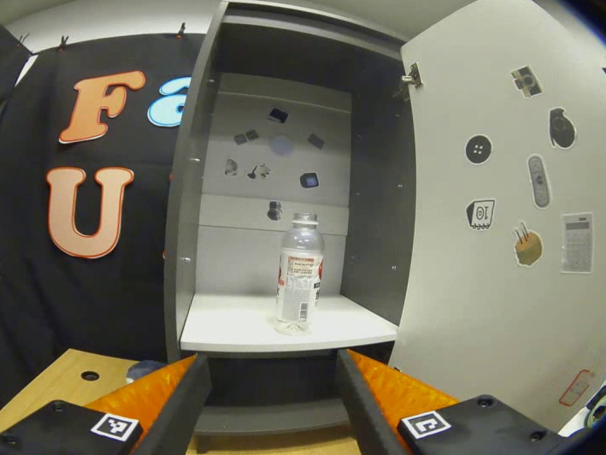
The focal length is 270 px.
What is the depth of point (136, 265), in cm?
70.0
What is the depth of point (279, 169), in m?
0.608
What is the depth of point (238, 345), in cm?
32.5
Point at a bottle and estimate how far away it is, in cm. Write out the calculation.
Pixel: (303, 241)
Endpoints: (279, 271), (321, 275)
Span in pixels = sqrt((321 - 279)^2 + (275 - 271)^2) = 42 px
Actual span: about 5.9 cm
Depth = focal length * actual span / span in pixels = 270 * 5.9 / 42 = 37.9 cm
